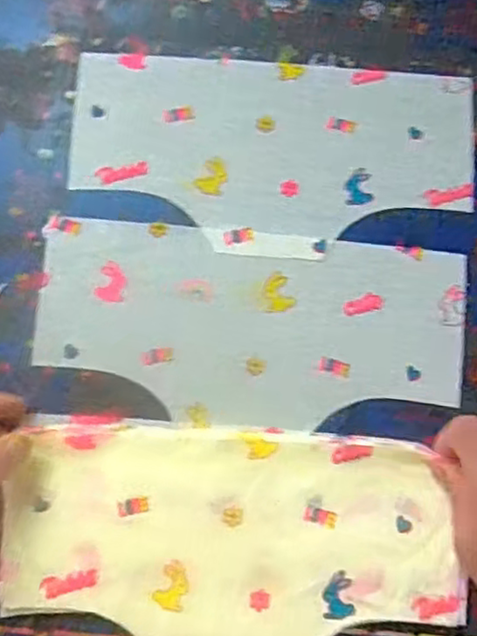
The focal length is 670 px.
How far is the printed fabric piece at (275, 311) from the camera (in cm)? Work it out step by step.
Opposite edges: (36, 308), (464, 352)
Physical span ≈ 30.9 cm
Apparent span = √((464 - 36)² + (352 - 308)²) = 430 px
Distance from the camera = focal length × physical span / apparent span = 670 × 30.9 / 430 = 48.1 cm
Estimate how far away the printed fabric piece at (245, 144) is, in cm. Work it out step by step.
Opposite edges: (68, 146), (474, 177)
Physical span ≈ 30.9 cm
Apparent span = √((474 - 68)² + (177 - 146)²) = 407 px
Distance from the camera = focal length × physical span / apparent span = 670 × 30.9 / 407 = 50.9 cm
